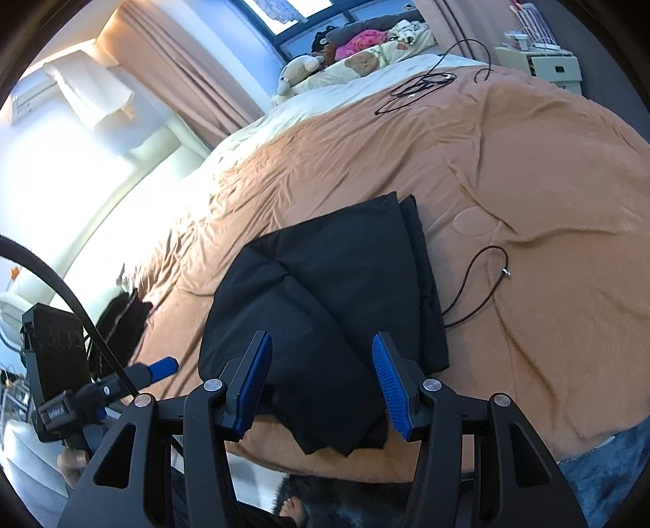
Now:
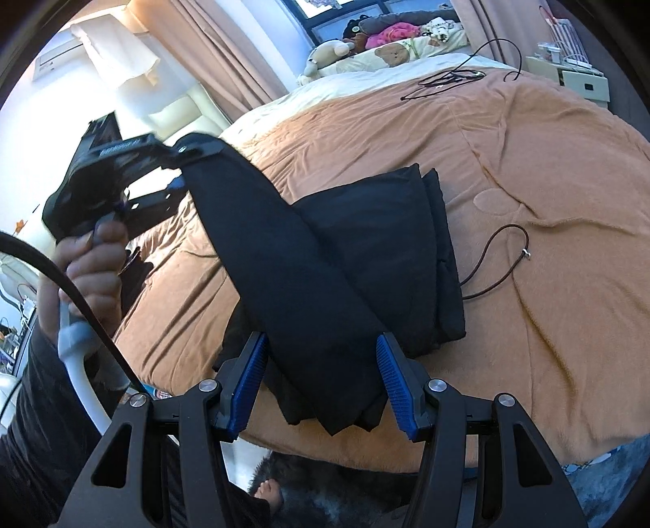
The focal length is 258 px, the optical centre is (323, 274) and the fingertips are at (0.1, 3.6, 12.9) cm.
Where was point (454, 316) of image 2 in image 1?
[437, 351]
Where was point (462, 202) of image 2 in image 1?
[441, 226]
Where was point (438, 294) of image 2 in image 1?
[422, 330]
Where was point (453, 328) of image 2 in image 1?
[436, 363]
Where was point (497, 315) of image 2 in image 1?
[480, 339]
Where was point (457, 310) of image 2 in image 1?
[440, 343]
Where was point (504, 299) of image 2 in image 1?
[486, 322]
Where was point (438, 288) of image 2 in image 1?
[422, 324]
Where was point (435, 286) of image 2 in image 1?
[418, 322]
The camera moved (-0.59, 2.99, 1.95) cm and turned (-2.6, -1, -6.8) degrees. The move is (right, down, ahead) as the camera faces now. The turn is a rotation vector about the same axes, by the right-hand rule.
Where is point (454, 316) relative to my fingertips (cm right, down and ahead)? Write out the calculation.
In image 1: (437, 351)
Lens distortion: too large to triangulate
Depth by eye ≈ 15.2 cm
Right of the camera ≈ 8.6 cm
Down from the camera ≈ 2.8 cm
Offset = (right, down, depth) − fingertips = (8.6, 2.8, 15.2) − (0.1, 3.6, 12.9) = (8.5, -0.8, 2.3) cm
Between the fingers? no
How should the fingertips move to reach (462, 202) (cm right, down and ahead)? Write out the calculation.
In image 1: (441, 226)
Lens distortion: too large to triangulate
Depth by eye ≈ 25.8 cm
Right of the camera ≈ 15.9 cm
Down from the camera ≈ -8.4 cm
Offset = (right, down, depth) − fingertips = (15.9, -8.4, 25.8) − (0.1, 3.6, 12.9) = (15.8, -12.0, 12.9) cm
Between the fingers? no
